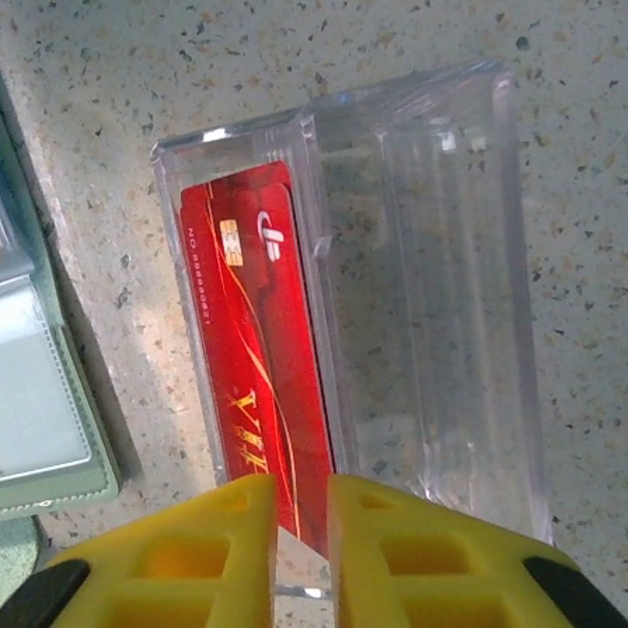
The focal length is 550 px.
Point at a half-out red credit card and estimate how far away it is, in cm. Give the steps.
Location: (237, 217)
Opposite edges: (231, 175), (283, 526)
Span in the image = sqrt((283 - 231)^2 + (526 - 175)^2) = 355 px
Actual span: about 8.6 cm
Distance = focal length * actual span / span in the image = 550 * 8.6 / 355 = 13.3 cm
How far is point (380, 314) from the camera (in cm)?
15.5
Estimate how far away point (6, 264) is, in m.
0.161
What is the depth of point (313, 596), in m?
0.175
